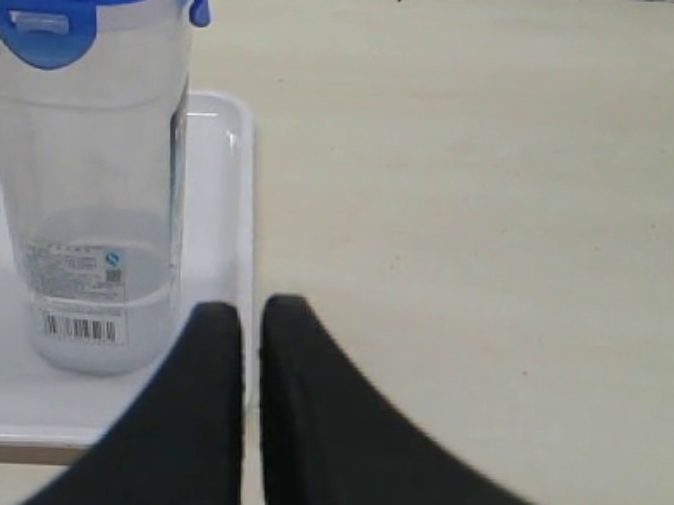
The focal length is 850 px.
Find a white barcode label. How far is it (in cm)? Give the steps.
Pixel: (90, 330)
Edge pixels: (44, 325), (124, 332)
Size in pixels = sqrt((124 - 44)**2 + (332 - 325)**2) = 80 px
Actual size ~ 3.3 cm
Depth = focal length * actual size / size in pixels = 850 * 3.3 / 80 = 35.1 cm
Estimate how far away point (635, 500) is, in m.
0.317
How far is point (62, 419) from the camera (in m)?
0.337
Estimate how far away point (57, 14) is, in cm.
23.7
